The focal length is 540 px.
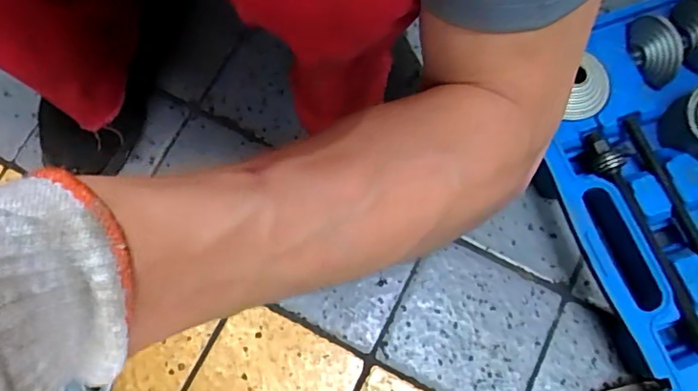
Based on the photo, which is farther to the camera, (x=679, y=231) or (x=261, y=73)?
(x=261, y=73)

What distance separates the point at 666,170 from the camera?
582mm

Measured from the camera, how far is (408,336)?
560mm

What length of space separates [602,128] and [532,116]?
0.358 m

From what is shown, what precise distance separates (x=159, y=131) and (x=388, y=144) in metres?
0.451

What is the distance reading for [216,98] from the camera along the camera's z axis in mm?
634

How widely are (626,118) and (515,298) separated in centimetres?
23.1

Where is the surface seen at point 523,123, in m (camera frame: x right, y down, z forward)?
(0.084, -0.035, 0.266)

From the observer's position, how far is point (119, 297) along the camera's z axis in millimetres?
162

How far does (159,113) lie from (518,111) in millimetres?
473

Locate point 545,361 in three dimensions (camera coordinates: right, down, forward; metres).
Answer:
(0.202, 0.171, 0.560)

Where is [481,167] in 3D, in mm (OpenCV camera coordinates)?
(59, -13, 246)

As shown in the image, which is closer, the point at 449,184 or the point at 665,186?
the point at 449,184

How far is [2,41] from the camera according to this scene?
35.3 cm

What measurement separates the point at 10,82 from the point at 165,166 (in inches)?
8.84

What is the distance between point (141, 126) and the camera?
2.034ft

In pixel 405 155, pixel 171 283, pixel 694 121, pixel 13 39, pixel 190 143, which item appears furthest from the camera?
pixel 190 143

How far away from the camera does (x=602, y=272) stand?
56.0 centimetres

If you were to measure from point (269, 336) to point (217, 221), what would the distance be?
1.317 ft

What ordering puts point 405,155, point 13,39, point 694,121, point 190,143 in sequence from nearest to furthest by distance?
point 405,155, point 13,39, point 694,121, point 190,143

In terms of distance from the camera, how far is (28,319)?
13.5cm

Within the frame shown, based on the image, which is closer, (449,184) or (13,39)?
(449,184)

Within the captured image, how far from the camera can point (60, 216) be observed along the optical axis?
0.154 metres
